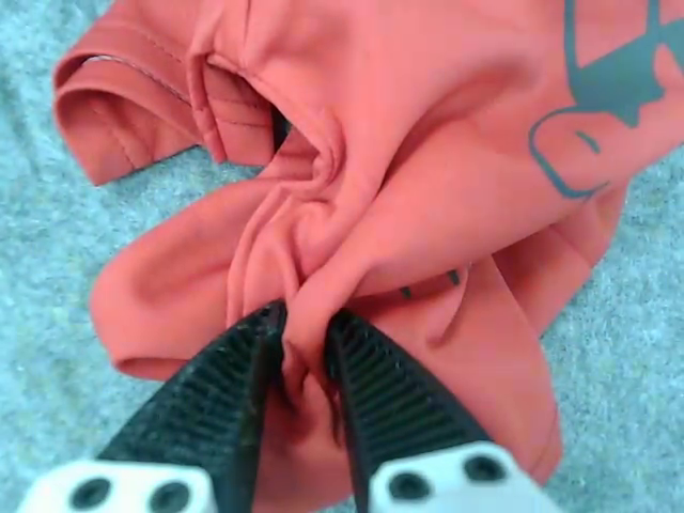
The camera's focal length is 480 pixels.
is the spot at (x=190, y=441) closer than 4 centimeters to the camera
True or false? False.
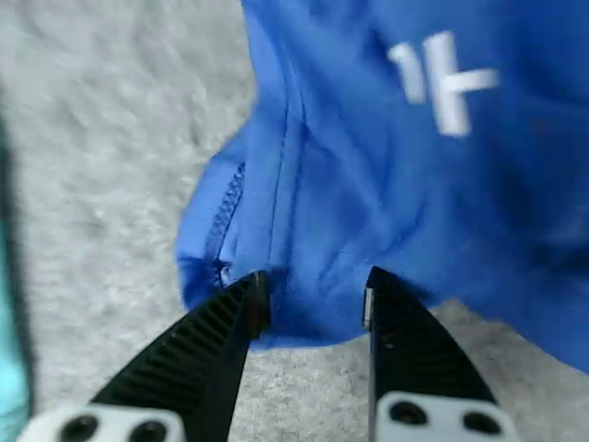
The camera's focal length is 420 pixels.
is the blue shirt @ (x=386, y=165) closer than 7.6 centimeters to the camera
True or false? False.
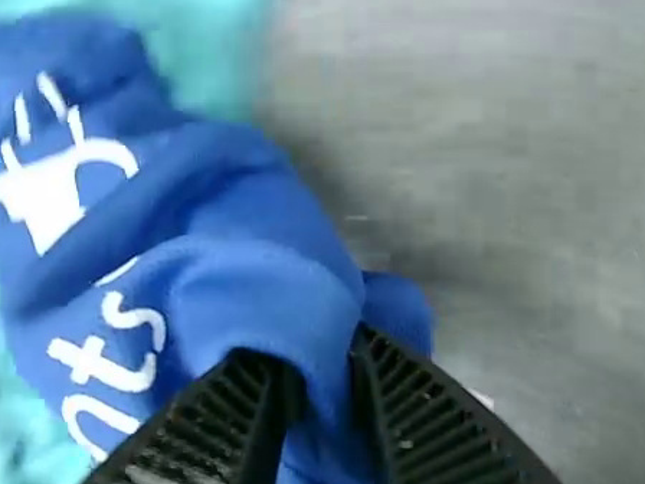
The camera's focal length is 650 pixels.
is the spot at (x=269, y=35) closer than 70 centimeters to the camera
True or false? True.
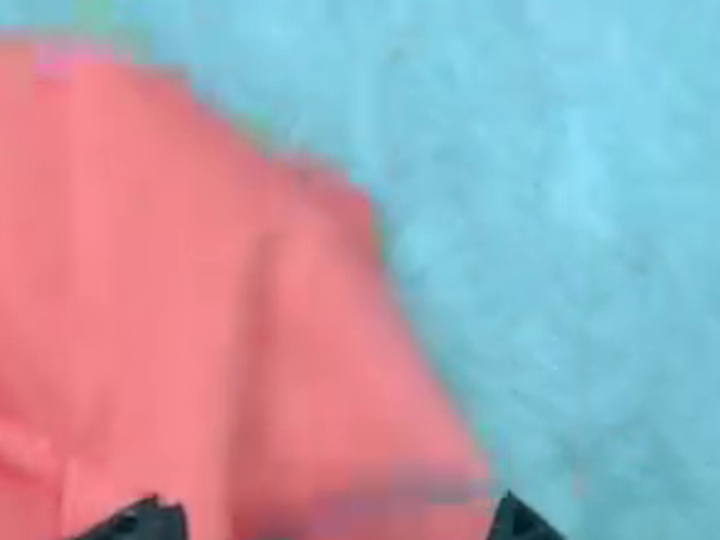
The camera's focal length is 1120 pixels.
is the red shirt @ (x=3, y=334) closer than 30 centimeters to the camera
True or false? True.
